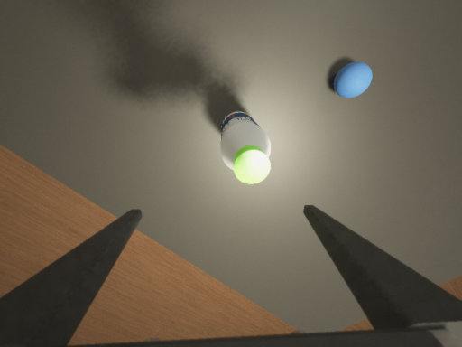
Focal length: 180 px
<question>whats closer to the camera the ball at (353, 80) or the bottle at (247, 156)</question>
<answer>The bottle.</answer>
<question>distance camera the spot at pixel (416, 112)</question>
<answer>284 mm.</answer>
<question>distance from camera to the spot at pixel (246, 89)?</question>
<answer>261 mm.</answer>
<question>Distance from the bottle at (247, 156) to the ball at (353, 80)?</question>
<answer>191 mm.</answer>
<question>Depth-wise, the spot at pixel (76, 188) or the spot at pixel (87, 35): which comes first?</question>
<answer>The spot at pixel (87, 35).</answer>
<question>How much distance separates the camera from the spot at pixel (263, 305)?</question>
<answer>490 mm.</answer>
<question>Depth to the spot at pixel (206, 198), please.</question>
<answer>338 mm.</answer>
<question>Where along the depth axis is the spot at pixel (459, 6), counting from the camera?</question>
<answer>229 mm.</answer>
